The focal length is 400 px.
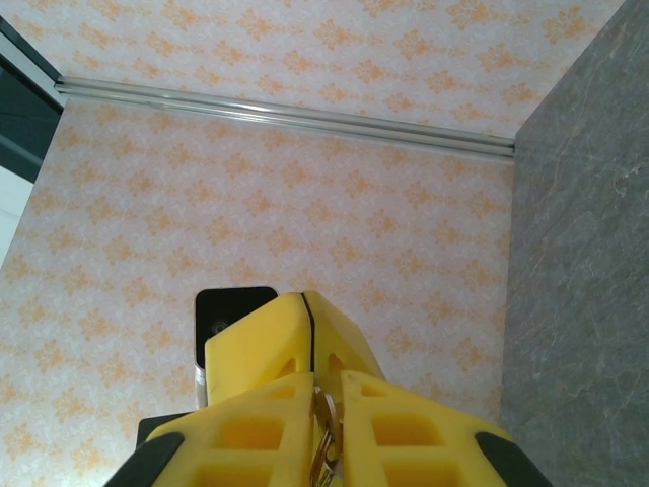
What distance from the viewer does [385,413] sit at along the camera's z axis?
7.2 centimetres

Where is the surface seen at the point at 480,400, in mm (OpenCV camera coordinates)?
(257, 271, 668)

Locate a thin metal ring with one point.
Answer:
(328, 437)

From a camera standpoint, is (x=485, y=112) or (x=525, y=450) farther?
(x=485, y=112)

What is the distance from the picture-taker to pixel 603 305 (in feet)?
1.299

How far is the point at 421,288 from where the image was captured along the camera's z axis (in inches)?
28.58

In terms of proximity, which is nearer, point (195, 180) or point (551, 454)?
point (551, 454)

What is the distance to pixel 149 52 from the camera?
717 millimetres

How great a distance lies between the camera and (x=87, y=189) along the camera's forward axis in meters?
0.798

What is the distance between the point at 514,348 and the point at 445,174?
358 mm

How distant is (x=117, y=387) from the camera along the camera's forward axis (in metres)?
0.693

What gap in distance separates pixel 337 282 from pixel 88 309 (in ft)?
1.525

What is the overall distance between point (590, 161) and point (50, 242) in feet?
2.990

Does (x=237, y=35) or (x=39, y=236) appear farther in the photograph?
(x=39, y=236)

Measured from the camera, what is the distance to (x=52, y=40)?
0.737 metres

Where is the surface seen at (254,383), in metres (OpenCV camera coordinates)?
(-0.018, 0.035, 0.097)

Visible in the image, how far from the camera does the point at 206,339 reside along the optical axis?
181 millimetres

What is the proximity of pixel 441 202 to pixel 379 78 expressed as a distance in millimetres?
259
